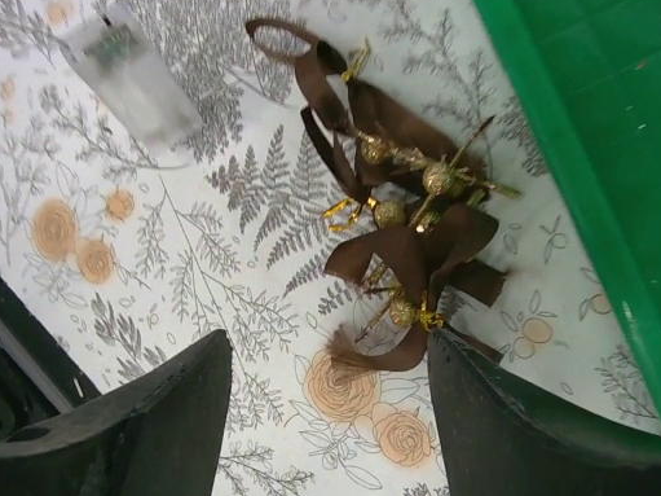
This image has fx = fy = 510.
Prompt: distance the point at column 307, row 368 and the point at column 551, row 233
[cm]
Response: 13.7

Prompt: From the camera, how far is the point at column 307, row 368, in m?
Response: 0.264

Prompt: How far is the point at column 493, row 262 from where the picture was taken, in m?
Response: 0.235

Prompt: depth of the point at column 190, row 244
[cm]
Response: 29.3

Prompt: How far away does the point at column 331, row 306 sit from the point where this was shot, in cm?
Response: 26.1

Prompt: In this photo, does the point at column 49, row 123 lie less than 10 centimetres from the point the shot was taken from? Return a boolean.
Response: False

